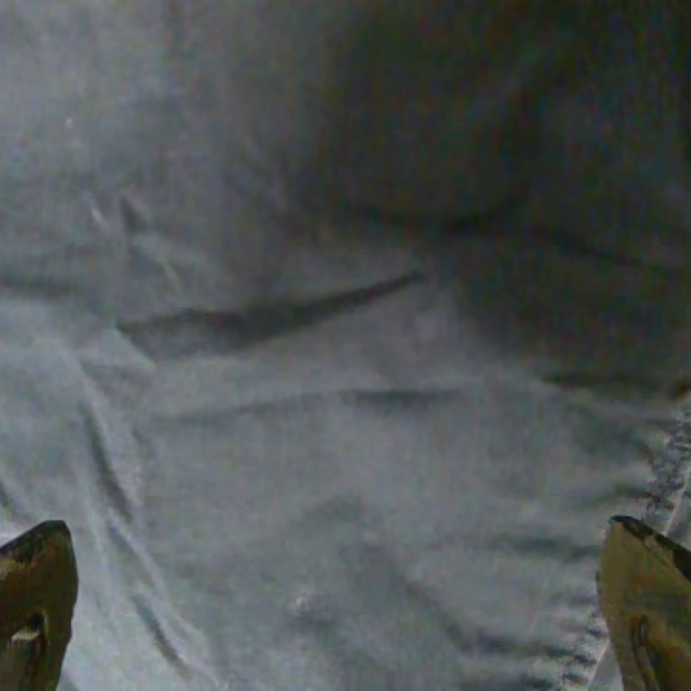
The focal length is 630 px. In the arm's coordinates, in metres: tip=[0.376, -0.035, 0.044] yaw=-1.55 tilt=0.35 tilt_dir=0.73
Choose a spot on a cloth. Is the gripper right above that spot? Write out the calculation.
Cloth: pixel (271, 285)
Spot straight below the gripper: (387, 453)
Error right in the image ≈ -0.028 m
Error up in the image ≈ 0.040 m
Image right, in the arm's axes = (cos(yaw), sin(yaw)) = (cos(-1.55), sin(-1.55)) = (0.021, -1.000)
Image up, in the arm's axes = (-sin(yaw), cos(yaw)) = (1.000, 0.021)
Move = error right × image right + error up × image up = -0.028 × (0.021, -1.000) + 0.040 × (1.000, 0.021) = (0.039, 0.029) m
New position = tip + move = (0.376, -0.035) + (0.039, 0.029) = (0.415, -0.006) m
Distance to move = √(0.039² + 0.029²) = 0.049 m
Lined up (within 0.02 m)? 0.049 ≥ 0.02, so no
